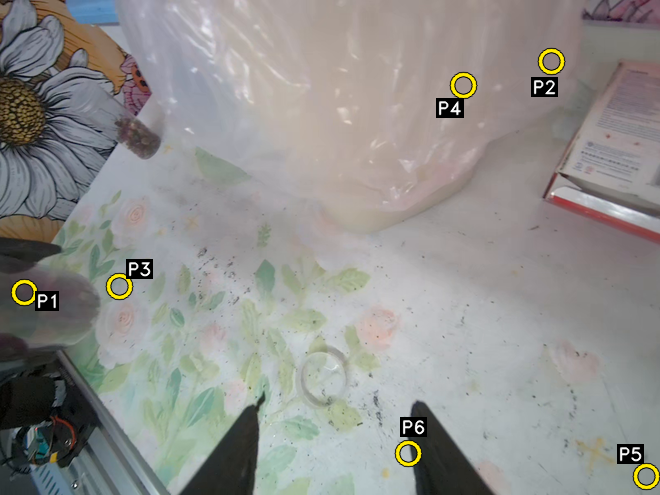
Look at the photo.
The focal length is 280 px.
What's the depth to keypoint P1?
Roughly 144 millimeters.
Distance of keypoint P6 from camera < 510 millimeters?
Yes
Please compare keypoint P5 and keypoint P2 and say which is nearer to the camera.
Keypoint P2 is nearer.
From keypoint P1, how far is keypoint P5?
Estimated: 433 millimeters.
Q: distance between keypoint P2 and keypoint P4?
About 38 millimeters, straight-line.
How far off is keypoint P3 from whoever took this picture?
Around 455 millimeters.
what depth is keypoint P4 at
Looks like 123 millimeters.
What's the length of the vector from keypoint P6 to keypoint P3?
480 millimeters or so.
